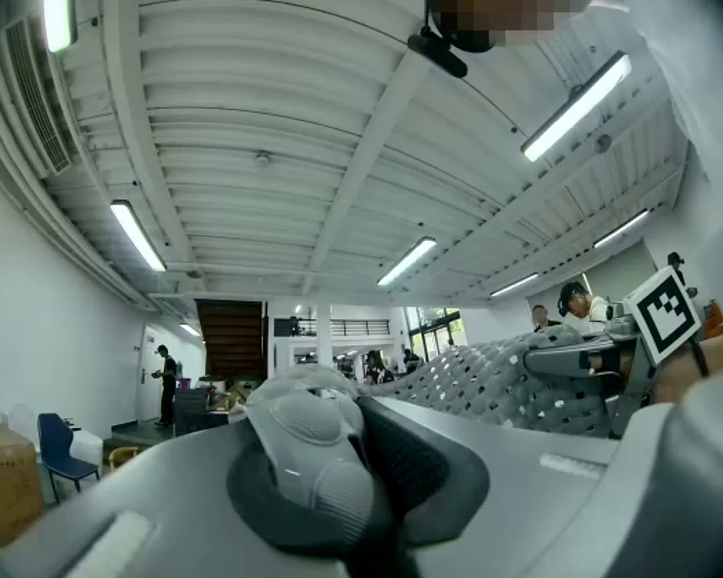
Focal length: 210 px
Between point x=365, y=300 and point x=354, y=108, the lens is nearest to point x=354, y=108.
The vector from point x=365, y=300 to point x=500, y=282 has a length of 3.27 m.
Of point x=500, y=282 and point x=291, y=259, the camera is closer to point x=291, y=259.
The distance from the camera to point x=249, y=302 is 3.64 m.
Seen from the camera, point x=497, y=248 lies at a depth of 3.11 m.
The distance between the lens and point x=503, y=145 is 1.43 m.
